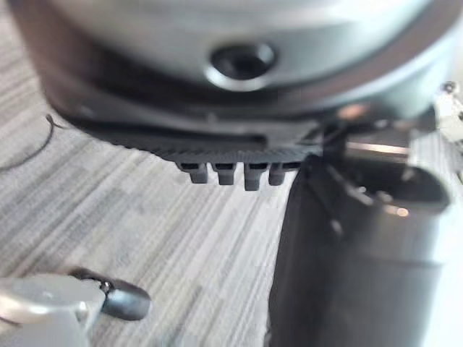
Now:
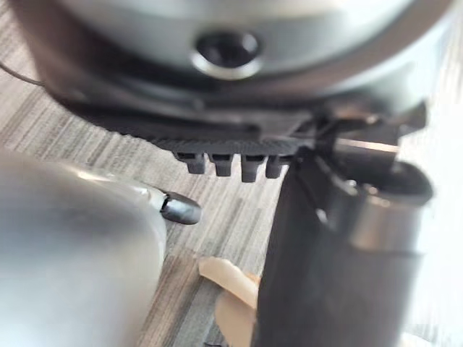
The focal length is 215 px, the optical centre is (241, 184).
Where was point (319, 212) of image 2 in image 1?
moved
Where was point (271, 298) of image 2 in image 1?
on the gripper
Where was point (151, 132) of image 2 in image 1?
on the gripper
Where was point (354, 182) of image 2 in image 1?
moved
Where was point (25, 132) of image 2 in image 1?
out of view
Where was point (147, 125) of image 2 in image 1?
on the gripper
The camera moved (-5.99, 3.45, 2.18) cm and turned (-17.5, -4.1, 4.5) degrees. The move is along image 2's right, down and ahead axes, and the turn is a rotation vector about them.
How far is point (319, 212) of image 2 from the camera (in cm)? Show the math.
In image 1: it moved, so can't triangulate
Depth by eye ≈ 5.0 cm
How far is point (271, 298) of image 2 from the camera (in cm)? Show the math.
In image 1: it moves with the camera, so can't triangulate
Depth by eye ≈ 6.1 cm
